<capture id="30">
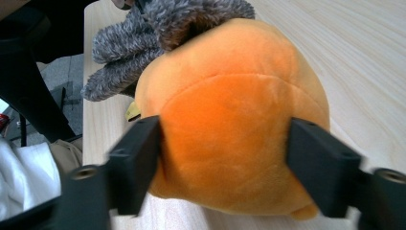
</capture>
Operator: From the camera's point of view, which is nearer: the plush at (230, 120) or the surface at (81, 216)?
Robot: The closer one is the surface at (81, 216).
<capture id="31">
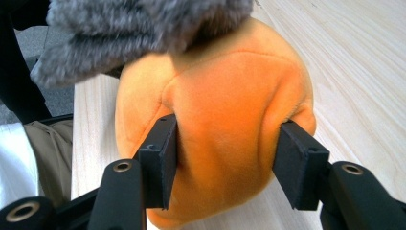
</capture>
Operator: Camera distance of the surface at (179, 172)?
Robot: Around 9.0cm.
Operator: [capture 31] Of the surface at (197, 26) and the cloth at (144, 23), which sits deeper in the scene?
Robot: The cloth at (144, 23) is the farther one.
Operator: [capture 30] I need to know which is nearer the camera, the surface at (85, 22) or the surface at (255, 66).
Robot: I'd say the surface at (255, 66).
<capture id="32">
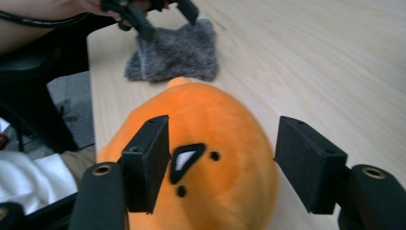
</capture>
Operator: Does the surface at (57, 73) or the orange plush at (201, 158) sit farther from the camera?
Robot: The surface at (57, 73) is the farther one.
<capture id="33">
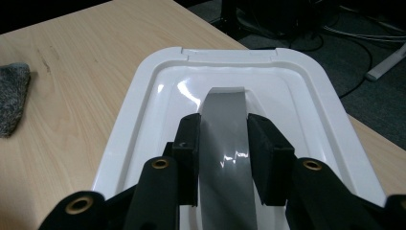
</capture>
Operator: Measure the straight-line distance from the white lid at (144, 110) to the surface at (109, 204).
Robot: Roughly 10.8cm.
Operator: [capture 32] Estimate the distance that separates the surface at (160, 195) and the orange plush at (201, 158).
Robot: Estimated: 3.1cm.
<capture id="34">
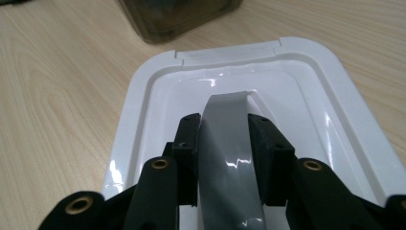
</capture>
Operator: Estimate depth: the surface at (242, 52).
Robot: 19.1cm from the camera.
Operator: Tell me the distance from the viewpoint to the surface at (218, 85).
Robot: I'd estimate 17.2cm.
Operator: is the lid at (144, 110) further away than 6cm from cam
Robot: Yes
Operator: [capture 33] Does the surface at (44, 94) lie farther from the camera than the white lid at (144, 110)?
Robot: Yes
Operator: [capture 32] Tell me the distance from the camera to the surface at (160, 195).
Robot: The surface at (160, 195) sits about 11.5cm away.
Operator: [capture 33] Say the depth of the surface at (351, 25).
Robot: About 173.9cm.
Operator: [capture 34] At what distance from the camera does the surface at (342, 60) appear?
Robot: Roughly 17.4cm.
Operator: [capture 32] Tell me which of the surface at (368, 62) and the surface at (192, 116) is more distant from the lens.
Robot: The surface at (368, 62).
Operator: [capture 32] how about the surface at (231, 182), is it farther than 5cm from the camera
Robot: Yes
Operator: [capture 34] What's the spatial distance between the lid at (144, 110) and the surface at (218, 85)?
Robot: Roughly 6.3cm.
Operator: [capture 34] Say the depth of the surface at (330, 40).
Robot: It's about 18.9cm away.
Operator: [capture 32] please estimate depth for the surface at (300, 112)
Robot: 25.1cm from the camera.
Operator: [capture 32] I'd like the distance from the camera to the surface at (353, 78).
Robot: It's about 27.1cm away.
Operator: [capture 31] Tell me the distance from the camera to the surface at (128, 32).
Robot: That's 11.7cm.
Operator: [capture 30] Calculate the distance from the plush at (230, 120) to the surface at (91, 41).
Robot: It comes to 33.5cm.
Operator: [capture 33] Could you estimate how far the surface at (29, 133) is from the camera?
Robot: That's 30.5cm.
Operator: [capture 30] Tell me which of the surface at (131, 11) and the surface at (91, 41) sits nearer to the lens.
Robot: The closer one is the surface at (131, 11).
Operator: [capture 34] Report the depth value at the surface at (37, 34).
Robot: I'd estimate 25.6cm.
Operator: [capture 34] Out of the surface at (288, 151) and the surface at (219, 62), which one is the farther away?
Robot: The surface at (219, 62) is deeper.
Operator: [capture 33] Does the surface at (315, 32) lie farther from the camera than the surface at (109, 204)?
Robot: Yes
